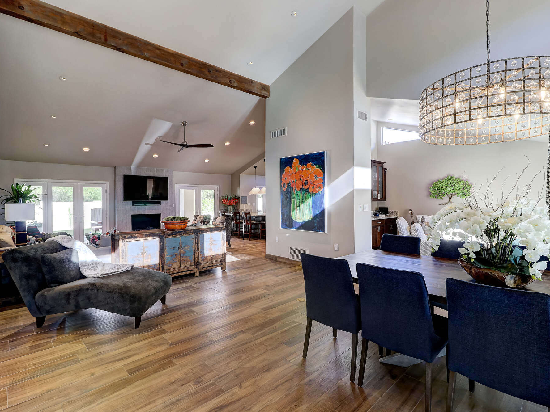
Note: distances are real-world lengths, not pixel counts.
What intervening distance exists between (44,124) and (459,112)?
23.9ft

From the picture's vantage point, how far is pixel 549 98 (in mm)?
2131

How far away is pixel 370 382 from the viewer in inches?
84.3

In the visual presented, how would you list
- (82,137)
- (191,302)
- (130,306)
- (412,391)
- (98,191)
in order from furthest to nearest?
(98,191) → (82,137) → (191,302) → (130,306) → (412,391)

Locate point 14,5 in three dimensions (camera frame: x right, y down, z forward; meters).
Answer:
(-3.27, -2.53, 3.55)

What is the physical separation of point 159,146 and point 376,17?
596cm

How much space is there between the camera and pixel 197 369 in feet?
7.51

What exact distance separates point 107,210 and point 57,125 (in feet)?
10.2

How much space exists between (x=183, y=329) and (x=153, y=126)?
536 centimetres

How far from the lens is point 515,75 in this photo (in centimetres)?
213

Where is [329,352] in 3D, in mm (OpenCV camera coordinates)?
(479, 1304, 2551)

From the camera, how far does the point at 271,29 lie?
478 cm

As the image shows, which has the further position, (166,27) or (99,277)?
(166,27)

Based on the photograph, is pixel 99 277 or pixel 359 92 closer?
pixel 99 277

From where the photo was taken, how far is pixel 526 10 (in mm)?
3688

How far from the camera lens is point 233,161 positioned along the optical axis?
33.7 ft

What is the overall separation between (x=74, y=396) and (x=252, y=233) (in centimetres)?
908

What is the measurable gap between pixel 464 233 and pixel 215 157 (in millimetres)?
8388

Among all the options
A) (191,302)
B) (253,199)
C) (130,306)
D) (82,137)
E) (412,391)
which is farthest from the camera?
(253,199)

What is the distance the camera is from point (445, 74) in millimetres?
4482

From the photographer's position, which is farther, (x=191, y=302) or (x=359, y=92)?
(x=359, y=92)

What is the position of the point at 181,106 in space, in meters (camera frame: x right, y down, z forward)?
(-2.03, -2.17, 6.21)

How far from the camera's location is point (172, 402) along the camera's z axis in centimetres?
191
